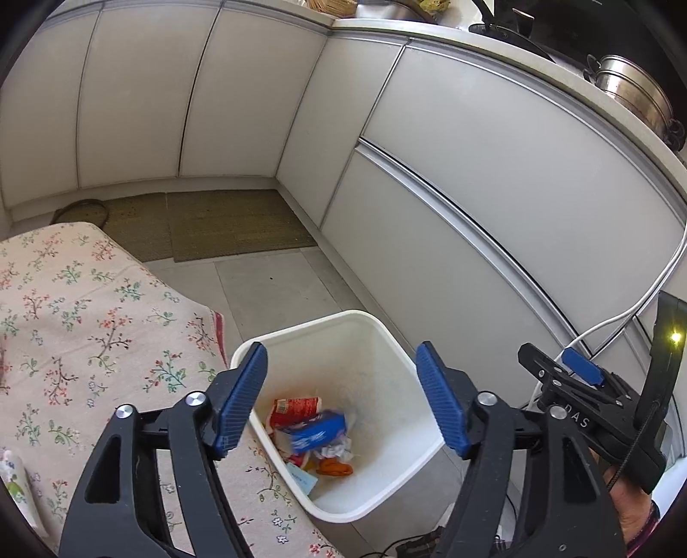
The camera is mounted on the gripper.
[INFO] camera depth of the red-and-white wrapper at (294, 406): 42 centimetres
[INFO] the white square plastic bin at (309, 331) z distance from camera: 33 centimetres
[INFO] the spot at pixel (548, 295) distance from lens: 36 centimetres
